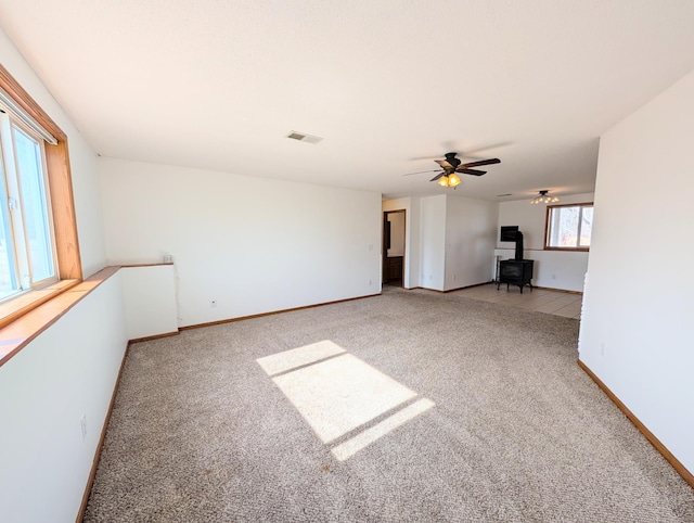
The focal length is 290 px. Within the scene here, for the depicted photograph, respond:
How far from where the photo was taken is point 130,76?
173 cm

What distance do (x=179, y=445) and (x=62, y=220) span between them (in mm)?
1818

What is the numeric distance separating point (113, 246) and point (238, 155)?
1957 mm

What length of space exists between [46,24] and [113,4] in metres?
0.41

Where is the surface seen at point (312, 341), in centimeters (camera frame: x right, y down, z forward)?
(-44, 102, 368)

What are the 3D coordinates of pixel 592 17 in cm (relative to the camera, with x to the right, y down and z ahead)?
(109, -108, 127)

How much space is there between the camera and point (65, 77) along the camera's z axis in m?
1.74

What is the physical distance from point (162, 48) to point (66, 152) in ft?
4.45

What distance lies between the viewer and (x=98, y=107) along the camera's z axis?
2.15m

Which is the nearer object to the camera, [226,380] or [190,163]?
[226,380]

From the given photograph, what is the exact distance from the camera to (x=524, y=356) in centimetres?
320

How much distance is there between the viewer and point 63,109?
2158mm

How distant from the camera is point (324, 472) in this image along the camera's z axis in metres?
1.65

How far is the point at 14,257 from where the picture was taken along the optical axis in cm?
153

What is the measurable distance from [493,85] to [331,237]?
392cm

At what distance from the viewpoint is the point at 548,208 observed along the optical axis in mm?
7062

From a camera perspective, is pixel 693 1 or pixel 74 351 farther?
pixel 74 351

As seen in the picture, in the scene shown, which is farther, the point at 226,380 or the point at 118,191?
the point at 118,191

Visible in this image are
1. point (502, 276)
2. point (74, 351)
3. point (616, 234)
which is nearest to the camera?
point (74, 351)

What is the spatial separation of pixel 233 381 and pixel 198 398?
34cm

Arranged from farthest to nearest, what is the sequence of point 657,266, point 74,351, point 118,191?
point 118,191 → point 657,266 → point 74,351

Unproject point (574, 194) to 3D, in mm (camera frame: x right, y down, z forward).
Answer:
(5164, -1516, 6523)

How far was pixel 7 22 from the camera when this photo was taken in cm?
129
